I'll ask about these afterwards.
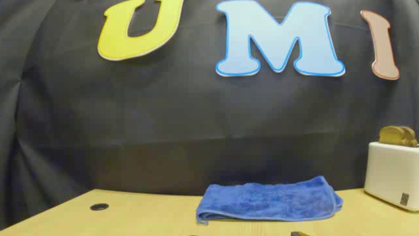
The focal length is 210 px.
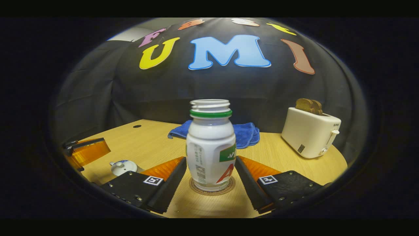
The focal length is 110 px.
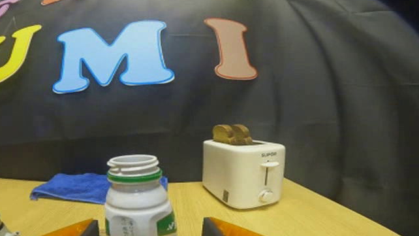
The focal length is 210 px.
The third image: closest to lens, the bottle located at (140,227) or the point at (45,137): the bottle located at (140,227)
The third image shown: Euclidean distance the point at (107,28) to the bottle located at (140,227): 64.7 centimetres
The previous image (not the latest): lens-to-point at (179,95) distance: 50.1 centimetres
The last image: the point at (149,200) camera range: 13.3 centimetres
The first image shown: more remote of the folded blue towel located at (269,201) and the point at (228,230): the folded blue towel located at (269,201)
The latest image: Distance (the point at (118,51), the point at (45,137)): 36.1 centimetres
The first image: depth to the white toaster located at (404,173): 29.1 centimetres
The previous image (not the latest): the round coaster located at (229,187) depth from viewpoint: 15.6 centimetres
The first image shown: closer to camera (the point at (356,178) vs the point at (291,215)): the point at (291,215)
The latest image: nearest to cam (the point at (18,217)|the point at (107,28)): the point at (18,217)
